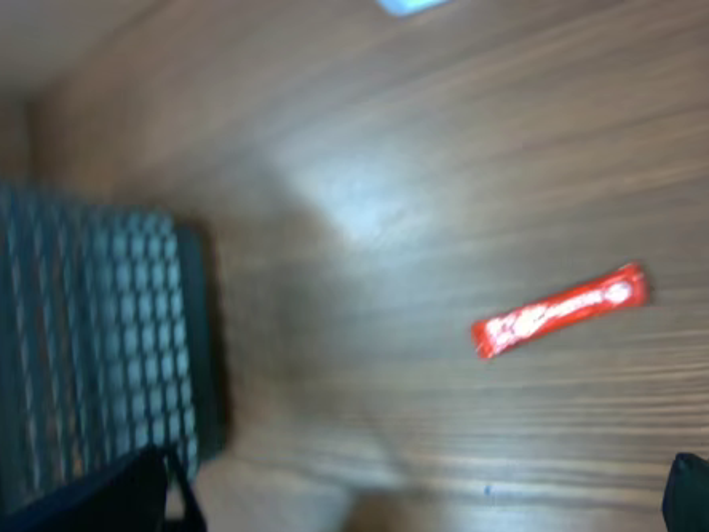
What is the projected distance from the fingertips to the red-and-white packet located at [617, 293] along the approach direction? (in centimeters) 31.8
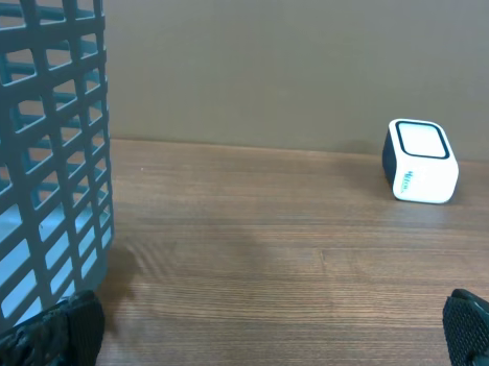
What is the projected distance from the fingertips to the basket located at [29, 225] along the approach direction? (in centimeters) 8.3
